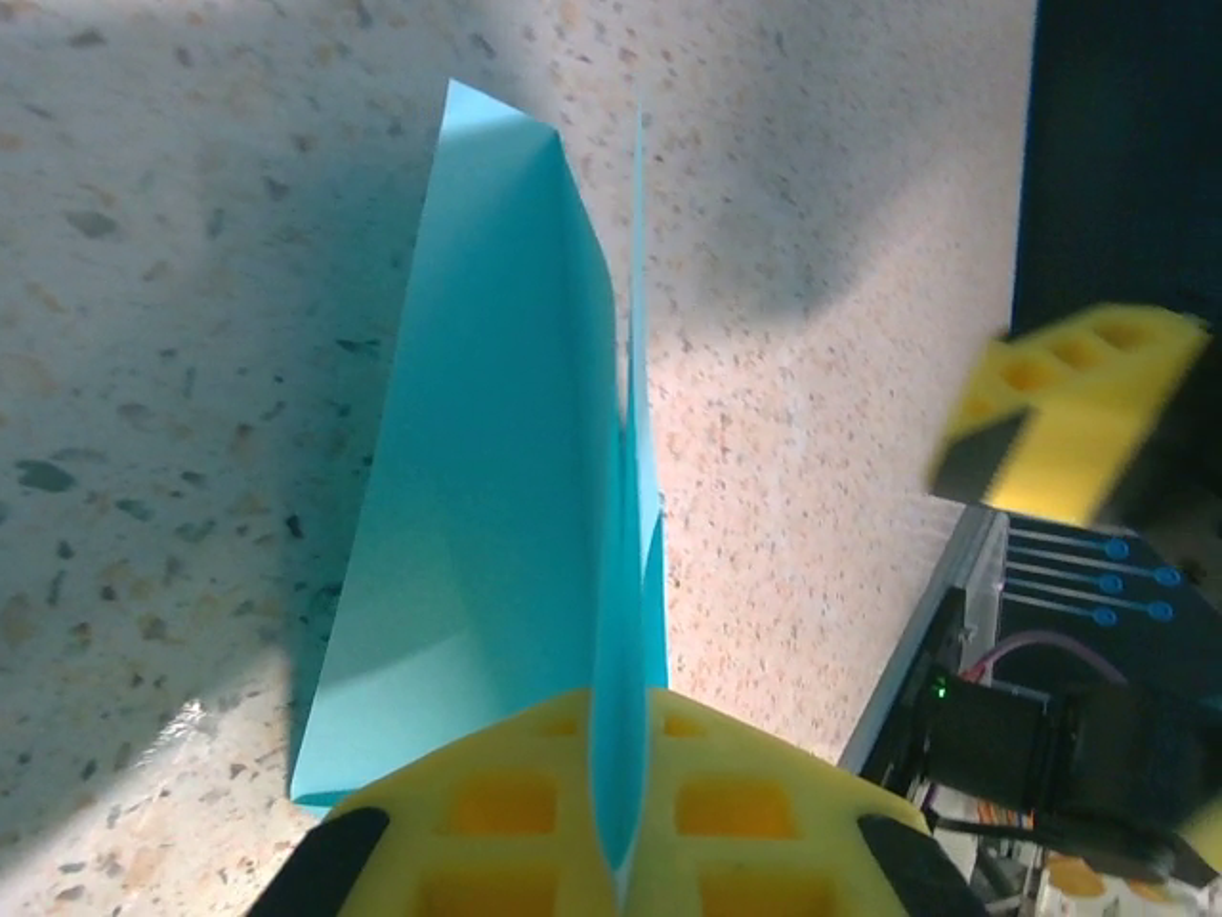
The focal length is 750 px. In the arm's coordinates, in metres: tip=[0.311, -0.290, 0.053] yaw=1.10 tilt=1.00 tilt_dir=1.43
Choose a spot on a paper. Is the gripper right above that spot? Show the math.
Paper: at (487, 497)
Going straight down, the gripper lands at: (408, 648)
Offset right in the image ≈ 0.016 m
Offset up in the image ≈ 0.021 m
Image right, in the arm's axes = (cos(yaw), sin(yaw)) = (cos(1.10), sin(1.10)) = (0.454, 0.891)
Image up, in the arm's axes = (-sin(yaw), cos(yaw)) = (-0.891, 0.454)
Move = offset right * image right + offset up * image up = 0.016 * (0.454, 0.891) + 0.021 * (-0.891, 0.454) = (-0.011, 0.024) m
Goal = tip + move = (0.311, -0.290) + (-0.011, 0.024) = (0.300, -0.266) m
Length of the move = sqrt((-0.011)^2 + 0.024^2) = 0.026 m
Lined up (within 0.02 m)? 0.026 >= 0.02, so no
